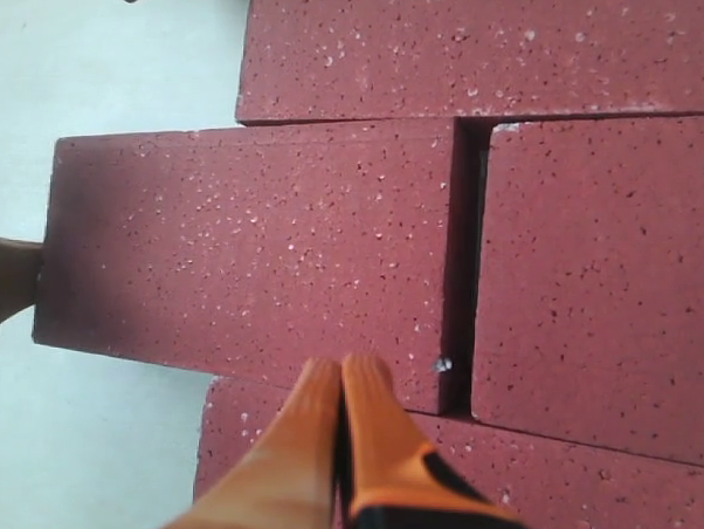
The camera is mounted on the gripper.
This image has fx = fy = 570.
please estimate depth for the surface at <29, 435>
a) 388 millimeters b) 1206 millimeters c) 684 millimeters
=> a
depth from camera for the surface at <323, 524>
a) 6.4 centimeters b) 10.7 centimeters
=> a
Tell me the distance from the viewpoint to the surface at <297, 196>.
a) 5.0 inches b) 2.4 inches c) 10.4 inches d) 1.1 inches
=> c
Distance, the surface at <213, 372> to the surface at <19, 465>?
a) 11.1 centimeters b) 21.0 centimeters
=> b
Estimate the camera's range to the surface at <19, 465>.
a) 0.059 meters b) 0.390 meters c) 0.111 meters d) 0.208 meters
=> b
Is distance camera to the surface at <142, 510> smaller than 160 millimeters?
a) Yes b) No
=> b
